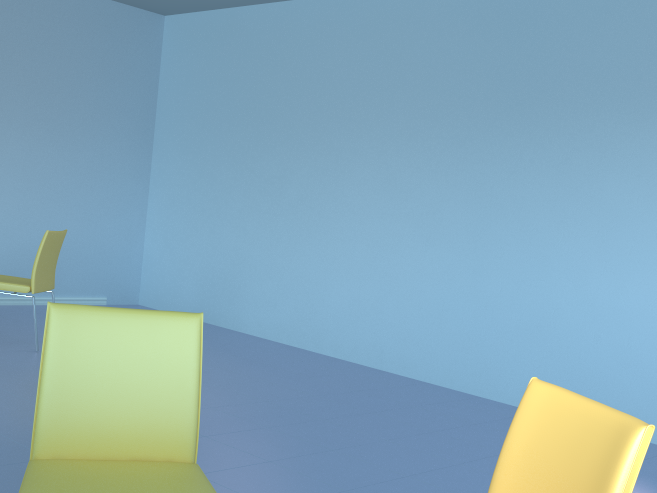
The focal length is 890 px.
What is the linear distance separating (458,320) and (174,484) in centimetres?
365

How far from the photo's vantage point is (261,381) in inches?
193

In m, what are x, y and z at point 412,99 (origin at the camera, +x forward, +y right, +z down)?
(5.68, 0.53, -0.93)

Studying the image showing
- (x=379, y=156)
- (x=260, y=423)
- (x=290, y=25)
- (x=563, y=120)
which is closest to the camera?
(x=260, y=423)

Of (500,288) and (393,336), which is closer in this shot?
(500,288)

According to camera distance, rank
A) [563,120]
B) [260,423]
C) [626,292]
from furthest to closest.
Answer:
[563,120] > [626,292] > [260,423]

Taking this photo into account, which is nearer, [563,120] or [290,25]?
[563,120]

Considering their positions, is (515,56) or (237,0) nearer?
(515,56)

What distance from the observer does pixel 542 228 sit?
4902 mm

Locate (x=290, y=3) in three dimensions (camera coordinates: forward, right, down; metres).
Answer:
(6.62, -0.28, -1.79)

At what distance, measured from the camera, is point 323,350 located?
6.07 meters

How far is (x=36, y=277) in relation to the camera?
506 centimetres

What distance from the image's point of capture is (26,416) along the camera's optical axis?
11.9ft

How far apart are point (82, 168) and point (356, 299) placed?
2.75m

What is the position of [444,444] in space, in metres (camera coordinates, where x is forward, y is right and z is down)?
(3.90, 0.51, 0.88)

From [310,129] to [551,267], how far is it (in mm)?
2183

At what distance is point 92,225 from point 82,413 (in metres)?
5.64

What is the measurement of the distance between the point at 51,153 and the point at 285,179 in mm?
1972

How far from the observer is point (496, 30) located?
17.6 feet

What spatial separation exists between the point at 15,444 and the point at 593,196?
3.13m

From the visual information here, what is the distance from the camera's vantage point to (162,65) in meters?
7.66

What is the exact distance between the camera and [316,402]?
449cm

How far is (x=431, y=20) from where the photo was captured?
5.70 metres
